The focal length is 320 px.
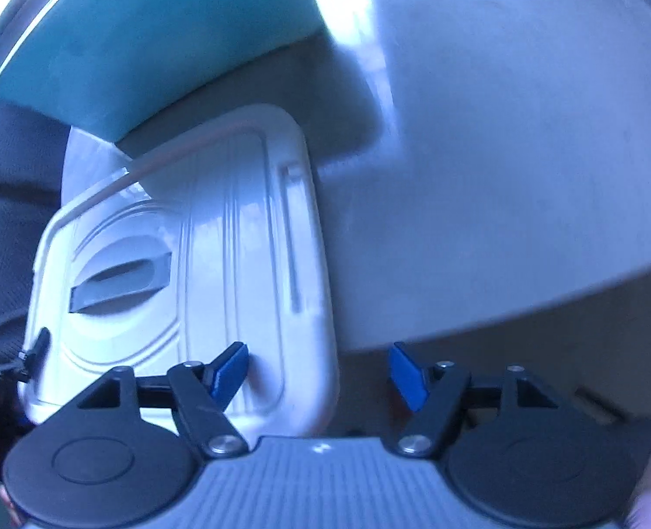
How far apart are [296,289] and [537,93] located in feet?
0.726

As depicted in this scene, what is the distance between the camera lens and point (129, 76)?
0.201m

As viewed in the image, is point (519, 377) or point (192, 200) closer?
point (519, 377)

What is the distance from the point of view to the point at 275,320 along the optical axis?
0.509ft

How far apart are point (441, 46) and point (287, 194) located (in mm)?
181

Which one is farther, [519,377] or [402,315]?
[402,315]

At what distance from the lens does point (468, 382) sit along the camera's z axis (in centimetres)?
8.2

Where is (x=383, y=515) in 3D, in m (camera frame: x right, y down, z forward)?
(0.009, 0.038, 0.038)

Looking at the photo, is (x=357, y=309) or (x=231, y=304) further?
(x=357, y=309)

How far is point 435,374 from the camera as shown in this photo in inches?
3.58

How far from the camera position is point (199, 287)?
0.176m

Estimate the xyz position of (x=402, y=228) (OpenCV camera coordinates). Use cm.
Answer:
(4.6, -2.2, 19.0)

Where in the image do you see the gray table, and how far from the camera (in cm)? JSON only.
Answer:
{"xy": [520, 154], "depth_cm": 17.5}

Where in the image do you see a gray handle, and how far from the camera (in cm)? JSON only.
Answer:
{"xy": [119, 284], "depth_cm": 19.2}

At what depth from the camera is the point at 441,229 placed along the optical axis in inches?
7.20

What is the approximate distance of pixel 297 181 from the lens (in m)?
0.180

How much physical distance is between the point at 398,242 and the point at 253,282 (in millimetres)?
86

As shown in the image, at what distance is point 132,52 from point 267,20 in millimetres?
108

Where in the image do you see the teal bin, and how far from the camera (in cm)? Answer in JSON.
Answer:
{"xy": [128, 41], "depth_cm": 16.6}

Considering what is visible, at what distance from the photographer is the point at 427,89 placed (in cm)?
20.3
